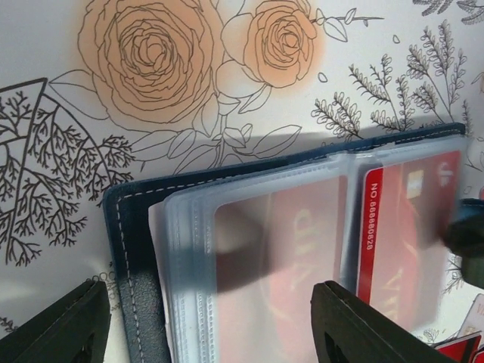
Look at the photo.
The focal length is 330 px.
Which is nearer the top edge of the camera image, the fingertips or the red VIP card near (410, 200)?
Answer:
the red VIP card near (410, 200)
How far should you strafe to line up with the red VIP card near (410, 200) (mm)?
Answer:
right 79
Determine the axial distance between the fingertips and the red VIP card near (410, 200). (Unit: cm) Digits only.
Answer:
4.3
